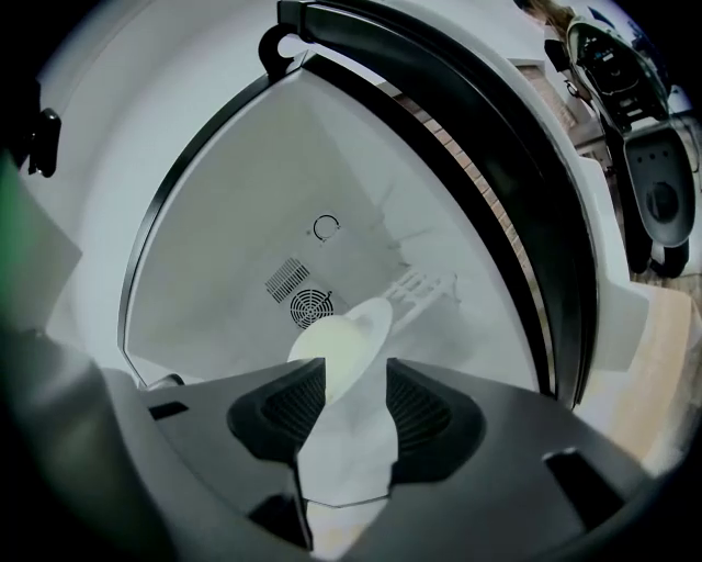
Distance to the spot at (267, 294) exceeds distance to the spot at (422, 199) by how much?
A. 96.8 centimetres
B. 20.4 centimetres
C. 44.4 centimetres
B

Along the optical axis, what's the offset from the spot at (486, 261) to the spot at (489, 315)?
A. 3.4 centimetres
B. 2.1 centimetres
A

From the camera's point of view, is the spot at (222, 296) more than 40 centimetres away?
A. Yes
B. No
B

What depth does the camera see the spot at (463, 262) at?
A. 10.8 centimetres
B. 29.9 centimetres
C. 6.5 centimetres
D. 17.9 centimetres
A

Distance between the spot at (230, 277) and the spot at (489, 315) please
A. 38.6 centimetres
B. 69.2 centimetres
A

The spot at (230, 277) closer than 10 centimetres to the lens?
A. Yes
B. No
B

